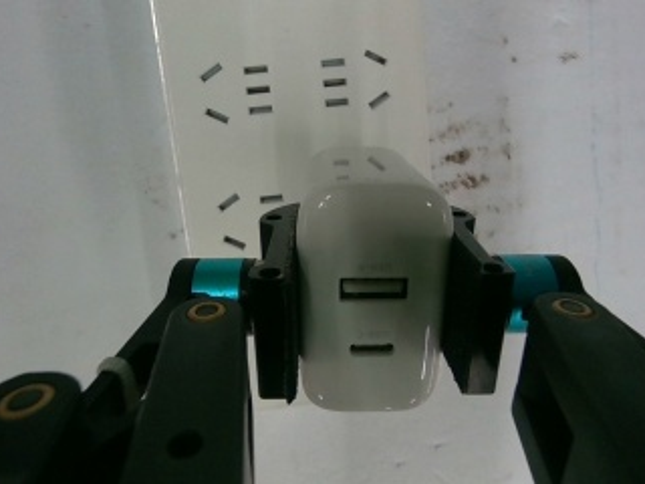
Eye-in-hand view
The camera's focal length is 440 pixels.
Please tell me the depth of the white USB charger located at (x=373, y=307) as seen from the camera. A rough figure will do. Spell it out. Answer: nine centimetres
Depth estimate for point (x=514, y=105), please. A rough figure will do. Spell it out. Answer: eighteen centimetres
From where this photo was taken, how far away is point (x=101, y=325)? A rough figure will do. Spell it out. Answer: eighteen centimetres
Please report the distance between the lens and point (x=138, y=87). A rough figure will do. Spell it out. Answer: sixteen centimetres
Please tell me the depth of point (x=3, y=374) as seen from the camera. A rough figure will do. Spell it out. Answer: eighteen centimetres
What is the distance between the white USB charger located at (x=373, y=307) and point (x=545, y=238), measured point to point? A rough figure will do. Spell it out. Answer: thirteen centimetres
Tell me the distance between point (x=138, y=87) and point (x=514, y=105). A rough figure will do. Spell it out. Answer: fifteen centimetres
